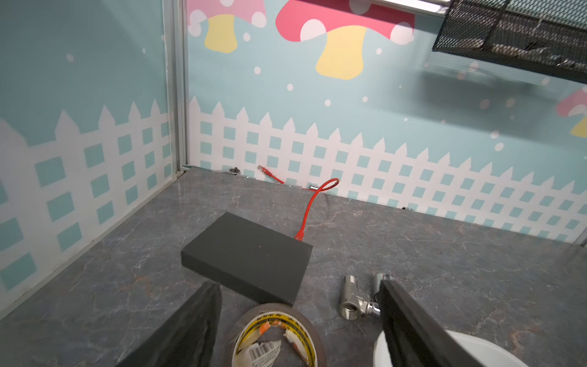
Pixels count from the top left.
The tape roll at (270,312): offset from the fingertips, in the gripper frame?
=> Left: 1.1 in, then down: 5.3 in, then forward: 3.0 in.
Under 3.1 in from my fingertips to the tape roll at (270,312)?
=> No.
